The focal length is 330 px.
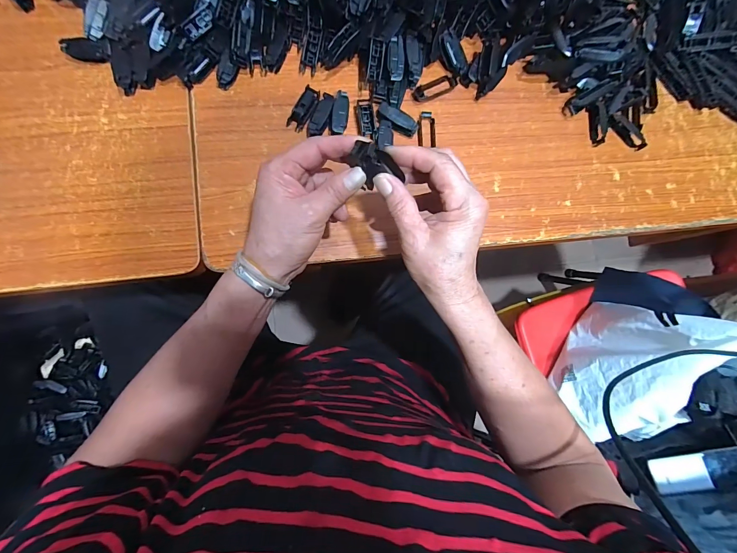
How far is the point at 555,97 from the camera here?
0.416 metres

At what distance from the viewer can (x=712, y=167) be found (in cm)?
42.7

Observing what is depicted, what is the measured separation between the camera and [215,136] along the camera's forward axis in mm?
361

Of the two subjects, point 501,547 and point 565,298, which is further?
point 565,298

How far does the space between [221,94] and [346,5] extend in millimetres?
160

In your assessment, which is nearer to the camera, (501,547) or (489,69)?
(501,547)

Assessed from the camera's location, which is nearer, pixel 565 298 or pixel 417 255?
pixel 417 255

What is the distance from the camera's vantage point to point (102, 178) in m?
0.344

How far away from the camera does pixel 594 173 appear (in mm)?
408

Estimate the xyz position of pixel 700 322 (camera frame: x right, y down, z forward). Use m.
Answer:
(0.404, 0.056, 0.407)

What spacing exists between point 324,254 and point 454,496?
0.244m

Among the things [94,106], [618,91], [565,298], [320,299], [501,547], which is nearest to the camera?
[501,547]

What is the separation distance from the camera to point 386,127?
371mm

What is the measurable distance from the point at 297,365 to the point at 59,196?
12.42 inches

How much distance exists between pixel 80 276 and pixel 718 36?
0.794 meters

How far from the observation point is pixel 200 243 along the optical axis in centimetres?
35.0

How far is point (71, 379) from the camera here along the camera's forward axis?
79.4 centimetres

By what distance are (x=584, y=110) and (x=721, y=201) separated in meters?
0.208

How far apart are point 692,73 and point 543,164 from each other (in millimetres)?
230

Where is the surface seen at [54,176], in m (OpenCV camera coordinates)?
(-0.317, -0.101, 0.339)

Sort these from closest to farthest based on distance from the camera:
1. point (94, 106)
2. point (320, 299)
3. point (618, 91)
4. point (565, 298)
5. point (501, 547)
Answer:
1. point (501, 547)
2. point (94, 106)
3. point (618, 91)
4. point (565, 298)
5. point (320, 299)

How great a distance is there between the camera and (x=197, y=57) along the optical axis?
0.347 meters

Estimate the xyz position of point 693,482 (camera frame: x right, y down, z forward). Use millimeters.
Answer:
(469, 298, 484)
